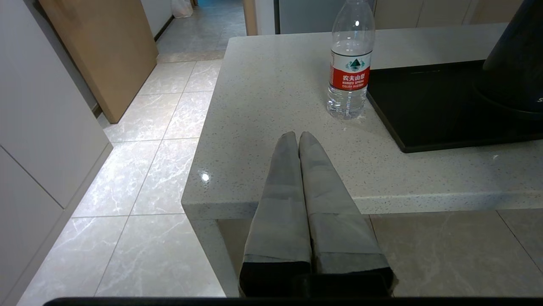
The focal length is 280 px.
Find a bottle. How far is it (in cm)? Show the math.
Position in the image: (353, 31)
Endpoints: (331, 57), (370, 60)
Apparent size = √((370 - 331)² + (60 - 57)²) = 39 px
Physical size ≈ 6.0 cm
Depth = focal length · physical size / apparent size = 280 · 6.0 / 39 = 43.1 cm
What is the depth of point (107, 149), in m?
1.862
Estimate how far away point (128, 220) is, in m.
1.463
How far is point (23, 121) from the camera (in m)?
1.250
